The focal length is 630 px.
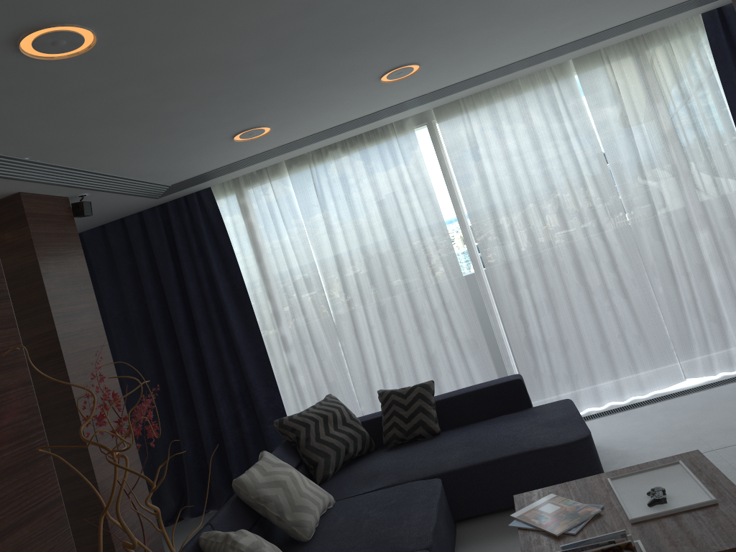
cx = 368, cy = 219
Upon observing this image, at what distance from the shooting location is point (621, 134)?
15.7 ft

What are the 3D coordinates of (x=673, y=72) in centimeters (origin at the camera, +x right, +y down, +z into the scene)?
(225, -108, 469)

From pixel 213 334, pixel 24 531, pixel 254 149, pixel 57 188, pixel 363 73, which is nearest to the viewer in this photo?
pixel 24 531

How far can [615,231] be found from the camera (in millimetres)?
4745

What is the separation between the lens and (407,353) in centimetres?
504

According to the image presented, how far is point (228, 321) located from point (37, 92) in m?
2.99

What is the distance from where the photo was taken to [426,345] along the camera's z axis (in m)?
4.98

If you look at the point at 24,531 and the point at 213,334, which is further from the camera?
the point at 213,334

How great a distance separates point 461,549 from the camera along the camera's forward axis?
3.21 meters

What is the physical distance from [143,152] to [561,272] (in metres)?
3.09

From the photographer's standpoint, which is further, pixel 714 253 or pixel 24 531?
pixel 714 253

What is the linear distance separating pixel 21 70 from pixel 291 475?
2.29 meters

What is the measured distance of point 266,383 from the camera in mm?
5180

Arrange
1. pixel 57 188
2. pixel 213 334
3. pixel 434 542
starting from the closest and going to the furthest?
pixel 434 542 < pixel 57 188 < pixel 213 334

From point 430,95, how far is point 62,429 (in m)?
3.17

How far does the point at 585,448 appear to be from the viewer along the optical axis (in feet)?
11.1

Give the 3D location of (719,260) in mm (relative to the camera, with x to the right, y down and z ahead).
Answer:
(2556, 300, 4621)

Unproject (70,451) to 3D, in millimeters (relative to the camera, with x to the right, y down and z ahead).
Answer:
(-1718, 1336, 3660)

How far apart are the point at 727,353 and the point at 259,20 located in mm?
4046

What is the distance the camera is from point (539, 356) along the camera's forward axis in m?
4.83

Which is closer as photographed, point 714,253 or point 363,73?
point 363,73

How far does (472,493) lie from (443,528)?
49 centimetres

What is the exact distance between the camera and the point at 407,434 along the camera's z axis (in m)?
4.17
